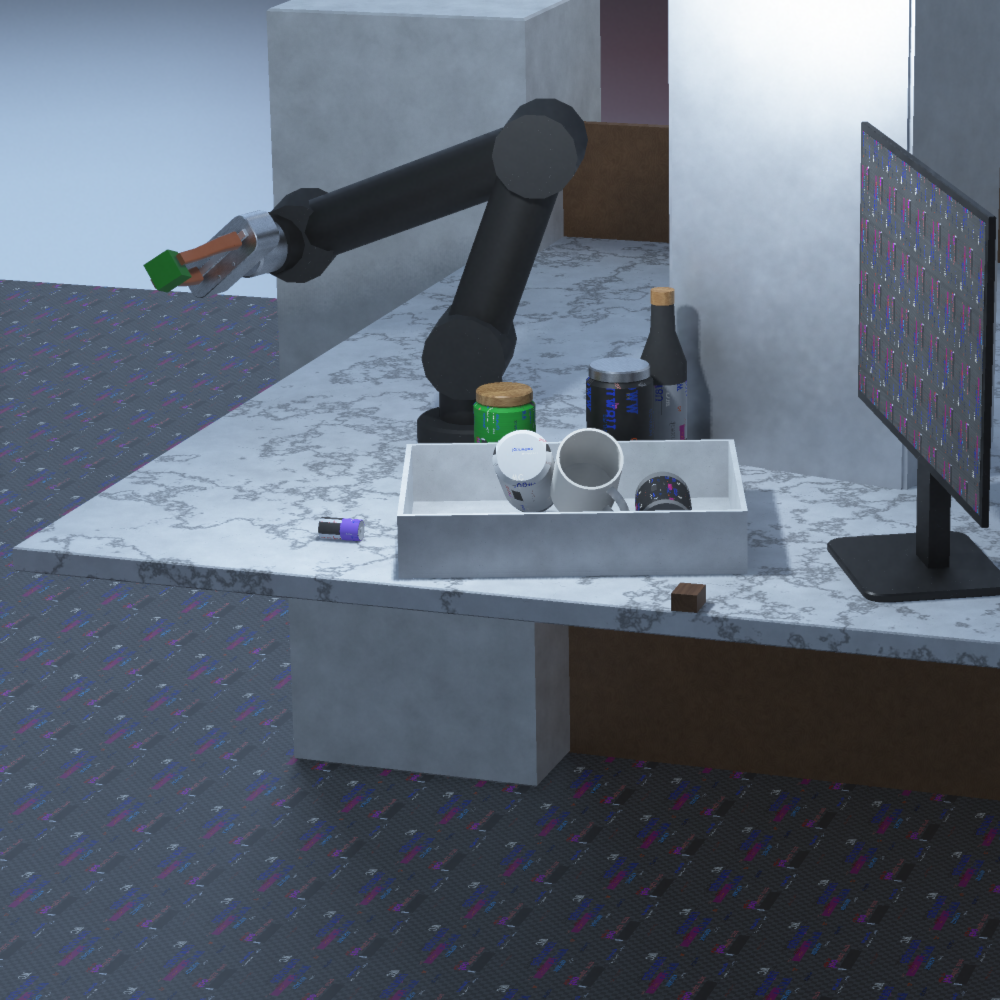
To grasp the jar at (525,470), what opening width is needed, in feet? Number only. 0.2
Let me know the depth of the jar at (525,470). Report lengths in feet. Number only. 13.2
